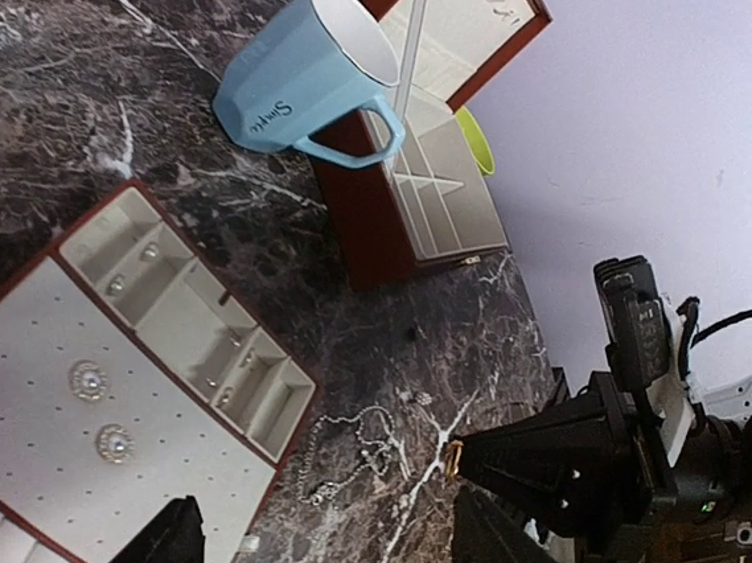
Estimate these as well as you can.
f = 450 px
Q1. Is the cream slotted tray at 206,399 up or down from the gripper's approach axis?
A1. down

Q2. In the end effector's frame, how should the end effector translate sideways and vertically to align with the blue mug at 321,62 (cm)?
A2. left: 0.2 / up: 10.2

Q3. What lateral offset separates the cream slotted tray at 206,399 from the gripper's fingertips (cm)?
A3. left: 5.5

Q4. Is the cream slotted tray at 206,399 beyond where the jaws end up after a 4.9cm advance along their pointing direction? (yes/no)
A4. Yes

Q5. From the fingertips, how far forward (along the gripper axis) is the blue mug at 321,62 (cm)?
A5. 19.1

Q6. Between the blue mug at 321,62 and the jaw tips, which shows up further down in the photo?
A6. The jaw tips

